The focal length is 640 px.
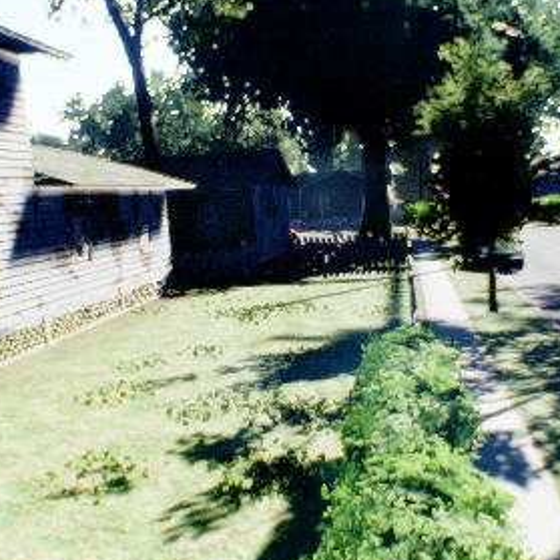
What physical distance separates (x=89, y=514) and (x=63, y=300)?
11930 mm

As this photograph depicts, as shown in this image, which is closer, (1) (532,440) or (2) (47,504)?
(2) (47,504)

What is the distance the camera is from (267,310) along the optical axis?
870 inches

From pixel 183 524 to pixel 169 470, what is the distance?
1.67 metres

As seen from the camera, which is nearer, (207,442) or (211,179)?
(207,442)

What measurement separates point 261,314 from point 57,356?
6842 millimetres

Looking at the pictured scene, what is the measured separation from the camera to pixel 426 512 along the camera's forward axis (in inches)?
178

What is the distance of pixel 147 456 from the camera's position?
9.83 metres

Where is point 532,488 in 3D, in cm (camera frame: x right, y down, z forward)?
(307, 252, 779)

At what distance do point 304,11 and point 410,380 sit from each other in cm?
3665

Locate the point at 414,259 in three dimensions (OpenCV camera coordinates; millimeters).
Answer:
(7097, -1088, 33763)

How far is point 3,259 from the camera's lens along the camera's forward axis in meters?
16.4

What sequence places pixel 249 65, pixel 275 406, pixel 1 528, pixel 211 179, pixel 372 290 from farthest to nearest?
pixel 249 65, pixel 211 179, pixel 372 290, pixel 275 406, pixel 1 528

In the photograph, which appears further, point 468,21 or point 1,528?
point 468,21

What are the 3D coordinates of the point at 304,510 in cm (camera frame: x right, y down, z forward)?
(29, 280, 786)

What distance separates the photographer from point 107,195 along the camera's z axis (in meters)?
22.2

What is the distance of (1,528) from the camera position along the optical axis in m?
7.96

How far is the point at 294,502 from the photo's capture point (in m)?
8.07

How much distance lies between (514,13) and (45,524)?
46956 millimetres

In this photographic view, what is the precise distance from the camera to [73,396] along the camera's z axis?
1340 cm

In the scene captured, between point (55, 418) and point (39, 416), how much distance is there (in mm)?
410

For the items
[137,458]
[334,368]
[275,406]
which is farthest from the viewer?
[334,368]

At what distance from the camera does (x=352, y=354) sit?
15.3 meters
